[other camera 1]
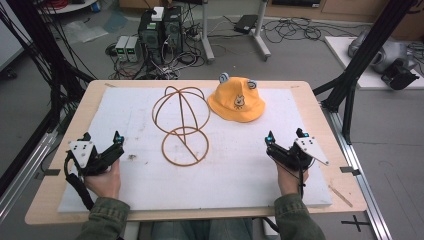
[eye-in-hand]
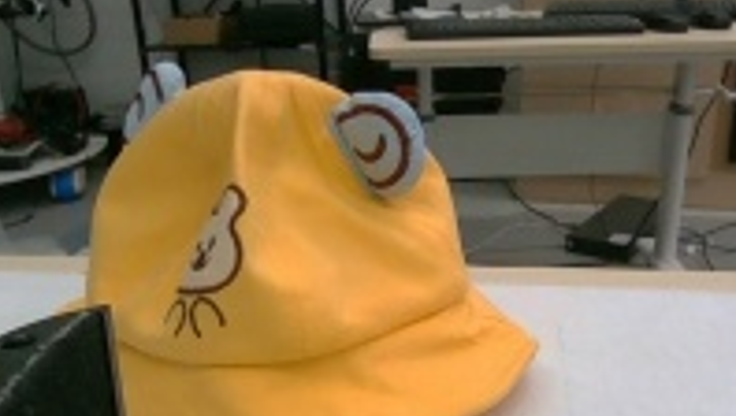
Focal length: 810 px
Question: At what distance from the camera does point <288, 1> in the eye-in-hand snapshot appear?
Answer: It's 335 cm away.

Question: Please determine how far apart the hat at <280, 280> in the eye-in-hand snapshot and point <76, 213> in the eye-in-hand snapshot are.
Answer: Around 267 cm.

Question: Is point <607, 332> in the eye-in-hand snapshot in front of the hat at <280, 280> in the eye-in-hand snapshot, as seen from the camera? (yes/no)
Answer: No.

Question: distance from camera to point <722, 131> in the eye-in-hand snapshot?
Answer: It's roughly 249 cm from the lens.

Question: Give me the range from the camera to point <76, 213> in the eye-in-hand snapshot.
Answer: Looks like 277 cm.

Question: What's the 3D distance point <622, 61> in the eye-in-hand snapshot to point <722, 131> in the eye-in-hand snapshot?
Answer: Around 127 cm, point to point.

